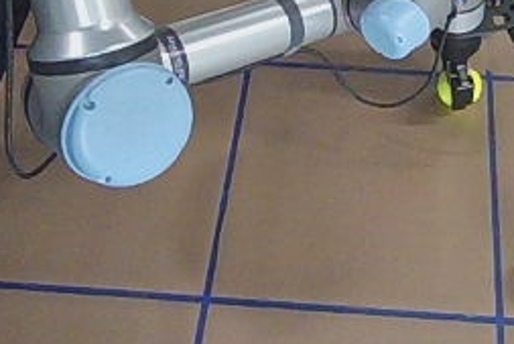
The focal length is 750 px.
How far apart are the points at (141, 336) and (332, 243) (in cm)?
28.5
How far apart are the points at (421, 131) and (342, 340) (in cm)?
34.8
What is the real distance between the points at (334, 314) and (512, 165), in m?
0.35
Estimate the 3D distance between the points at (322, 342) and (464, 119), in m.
0.41
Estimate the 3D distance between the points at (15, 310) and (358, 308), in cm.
46.6
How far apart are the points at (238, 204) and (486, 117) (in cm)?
41.2
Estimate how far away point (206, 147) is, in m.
1.16
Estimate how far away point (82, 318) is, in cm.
100.7
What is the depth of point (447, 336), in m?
1.00
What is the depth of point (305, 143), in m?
1.16
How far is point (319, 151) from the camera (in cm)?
115.8
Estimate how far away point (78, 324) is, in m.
1.00
